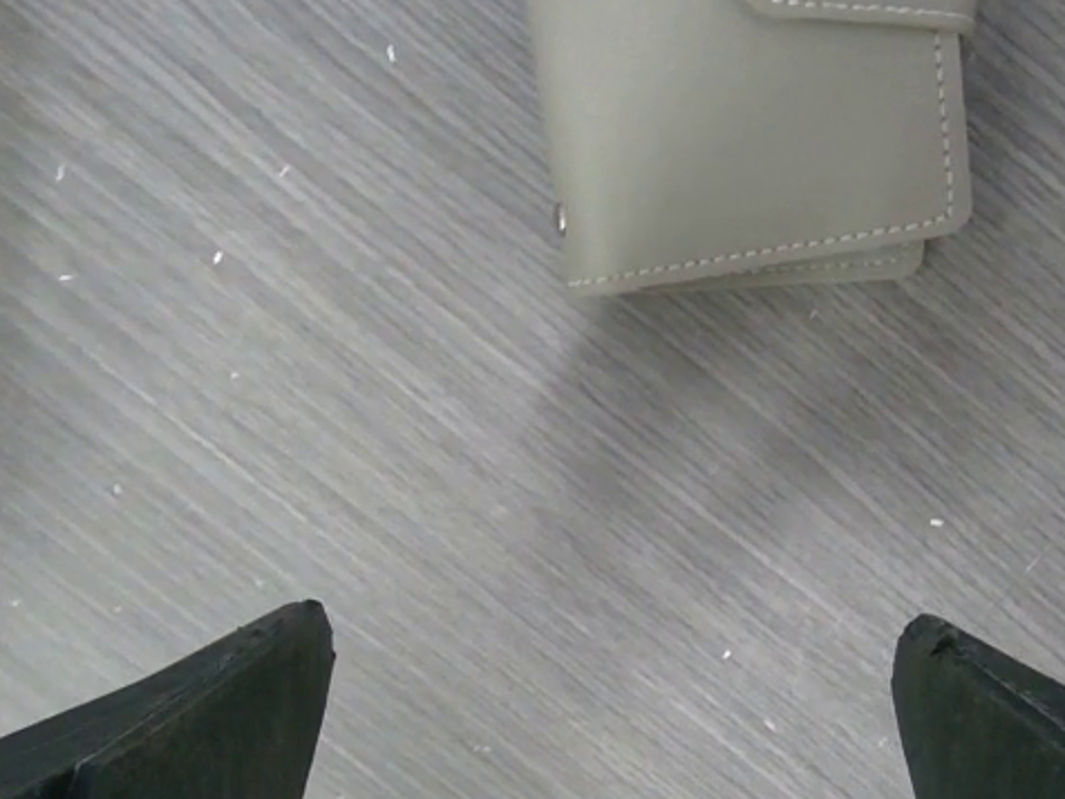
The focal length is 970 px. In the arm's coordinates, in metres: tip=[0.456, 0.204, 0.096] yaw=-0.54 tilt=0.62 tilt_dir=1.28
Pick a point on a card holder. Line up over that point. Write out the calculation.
Card holder: pixel (746, 79)
Going straight down, the gripper lands at: (668, 500)
Error right in the image ≈ 0.016 m
Error up in the image ≈ 0.086 m
Image right, in the arm's axes = (cos(yaw), sin(yaw)) = (cos(-0.54), sin(-0.54)) = (0.858, -0.514)
Image up, in the arm's axes = (-sin(yaw), cos(yaw)) = (0.514, 0.858)
Move = error right × image right + error up × image up = 0.016 × (0.858, -0.514) + 0.086 × (0.514, 0.858) = (0.058, 0.066) m
Target = tip + move = (0.456, 0.204) + (0.058, 0.066) = (0.514, 0.270) m
Length of the move = √(0.058² + 0.066²) = 0.088 m
Lined up before moving (within 0.02 m)? 0.088 ≥ 0.02, so no
